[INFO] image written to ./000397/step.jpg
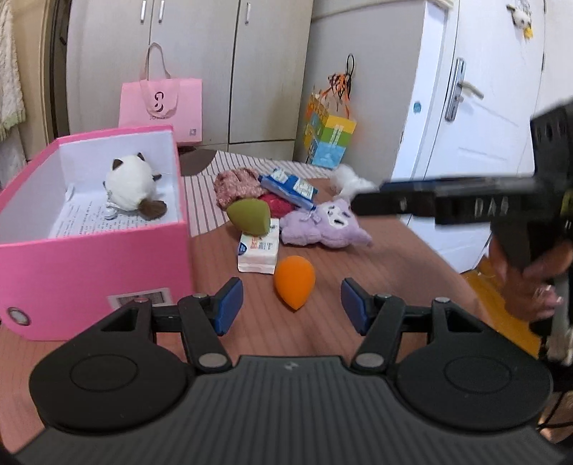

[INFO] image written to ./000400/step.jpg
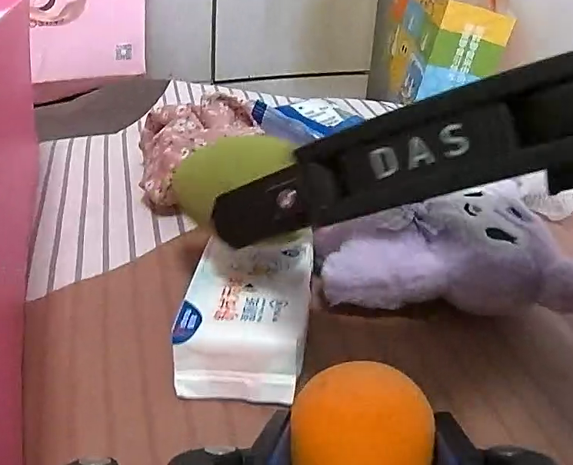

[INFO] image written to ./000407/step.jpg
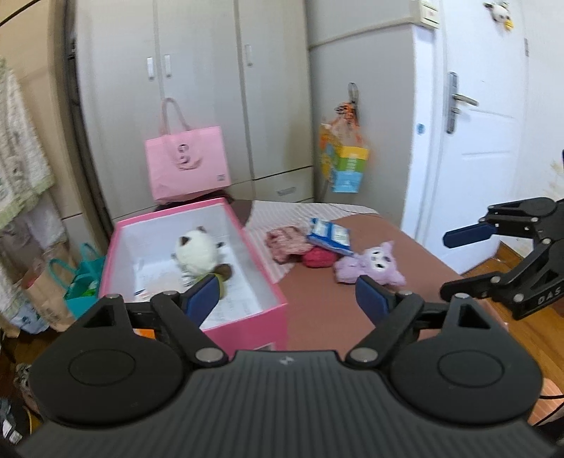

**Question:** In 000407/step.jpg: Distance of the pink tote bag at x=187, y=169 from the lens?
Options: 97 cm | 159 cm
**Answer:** 97 cm

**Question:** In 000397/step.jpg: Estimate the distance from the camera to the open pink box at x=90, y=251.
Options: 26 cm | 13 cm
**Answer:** 13 cm

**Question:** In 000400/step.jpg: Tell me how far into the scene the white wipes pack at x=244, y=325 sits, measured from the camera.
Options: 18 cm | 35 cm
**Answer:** 18 cm

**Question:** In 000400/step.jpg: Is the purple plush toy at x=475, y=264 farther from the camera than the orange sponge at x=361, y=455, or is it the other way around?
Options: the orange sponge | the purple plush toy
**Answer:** the purple plush toy

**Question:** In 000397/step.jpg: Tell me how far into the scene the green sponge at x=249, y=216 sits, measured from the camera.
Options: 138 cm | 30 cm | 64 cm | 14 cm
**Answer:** 30 cm

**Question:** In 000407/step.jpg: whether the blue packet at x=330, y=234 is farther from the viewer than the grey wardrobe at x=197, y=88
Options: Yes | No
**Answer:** No

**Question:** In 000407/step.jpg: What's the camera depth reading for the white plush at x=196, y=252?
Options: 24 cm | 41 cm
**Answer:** 41 cm

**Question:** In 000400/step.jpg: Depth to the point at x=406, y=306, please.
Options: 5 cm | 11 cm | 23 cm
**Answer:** 23 cm

